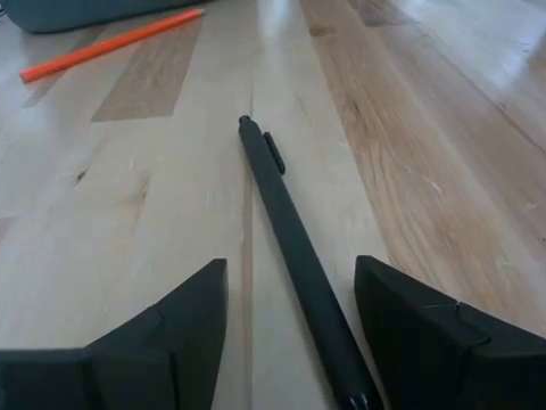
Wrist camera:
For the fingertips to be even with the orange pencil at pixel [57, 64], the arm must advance 18 cm.
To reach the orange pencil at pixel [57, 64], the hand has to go left.
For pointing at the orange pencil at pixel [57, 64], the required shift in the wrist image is up.
